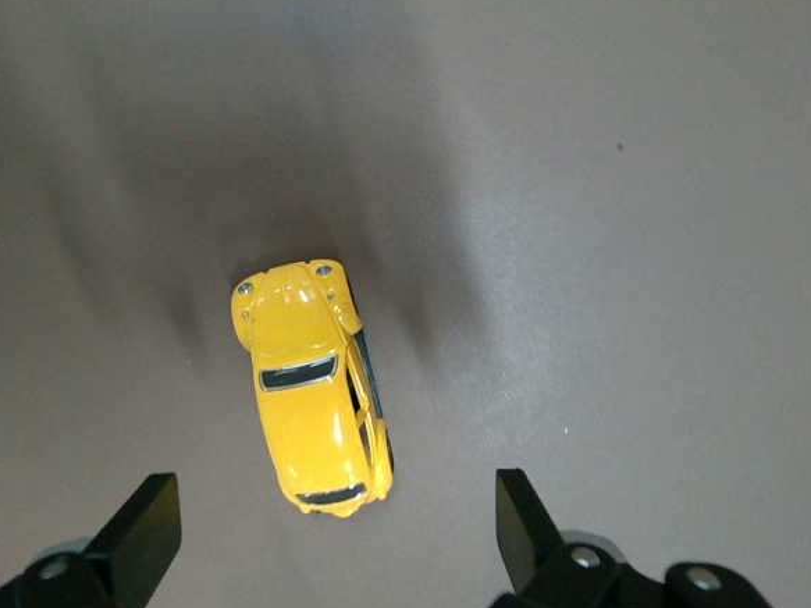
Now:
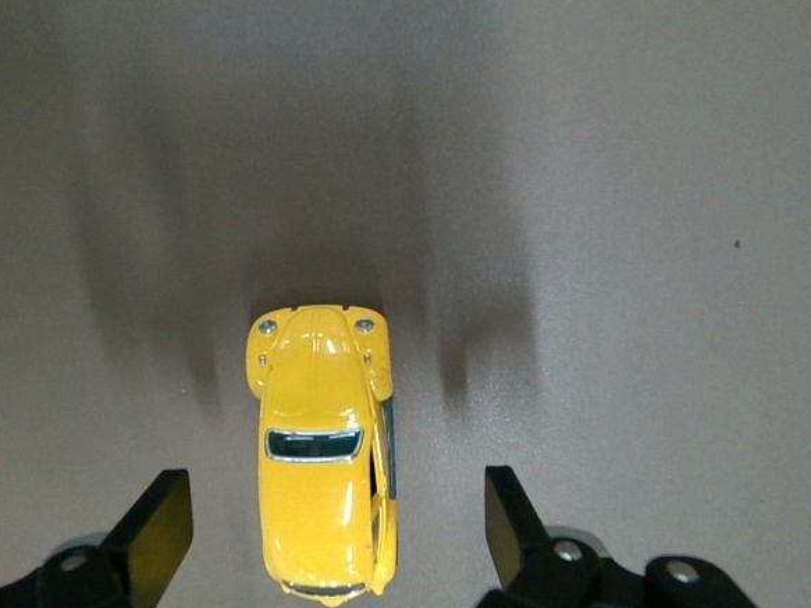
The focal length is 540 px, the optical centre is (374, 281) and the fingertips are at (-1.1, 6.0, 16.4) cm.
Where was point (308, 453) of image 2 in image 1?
[296, 381]
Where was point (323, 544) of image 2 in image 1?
[323, 456]
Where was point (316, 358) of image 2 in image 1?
[289, 306]
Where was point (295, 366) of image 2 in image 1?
[273, 316]
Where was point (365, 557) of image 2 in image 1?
[359, 460]
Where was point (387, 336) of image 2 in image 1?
[344, 276]
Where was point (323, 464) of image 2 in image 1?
[308, 386]
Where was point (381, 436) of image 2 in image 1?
[356, 360]
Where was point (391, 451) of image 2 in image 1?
[370, 377]
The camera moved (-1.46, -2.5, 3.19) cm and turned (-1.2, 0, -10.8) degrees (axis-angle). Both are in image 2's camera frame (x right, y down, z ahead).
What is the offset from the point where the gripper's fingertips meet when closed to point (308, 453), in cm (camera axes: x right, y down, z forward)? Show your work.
Same point in image 1: (296, 381)
Lens distortion: small
Corrected for the turn = (296, 381) rotated by (1.2, 0, 10.8) degrees = (280, 353)
Shift in y = 353 - 453 = -100 px
Pixels from centre = 353 - 281 = 72 px
Depth = (focal length × move down - pixels from centre × move ahead) / shift = (540 × (-2.5) - 72 × 3.19) / (-100) = (-1350 - 229.68) / (-100) = -1579.68 / (-100) = 15.8 cm
Right of the camera = (x - centre x) × depth / focal length = (308 - 374) × 15.8 / 540 = -1.9 cm
Down from the camera = (y - centre y) × depth / focal length = (453 - 281) × 15.8 / 540 = 5.0 cm
From the fingertips = (right, down, depth) - fingertips = (-1.9, 5.0, 15.8) - (-1.1, 6.0, 16.4) = (-0.8, -1.0, -0.6) cm
Between the fingers? yes
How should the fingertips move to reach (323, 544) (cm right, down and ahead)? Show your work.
Same point in image 1: (323, 456)
Lens distortion: small
Corrected for the turn = (323, 456) rotated by (1.2, 0, 10.8) degrees = (293, 431)
Shift in y = 431 - 544 = -113 px
Pixels from centre = 431 - 281 = 150 px
Depth = (focal length × move down - pixels from centre × move ahead) / shift = (540 × (-2.5) - 150 × 3.19) / (-113) = (-1350 - 478.5) / (-113) = -1828.5 / (-113) = 16.2 cm
Right of the camera = (x - centre x) × depth / focal length = (323 - 374) × 16.2 / 540 = -1.5 cm
Down from the camera = (y - centre y) × depth / focal length = (544 - 281) × 16.2 / 540 = 7.9 cm
From the fingertips = (right, down, depth) - fingertips = (-1.5, 7.9, 16.2) - (-1.1, 6.0, 16.4) = (-0.4, 1.9, -0.2) cm
Between the fingers? no
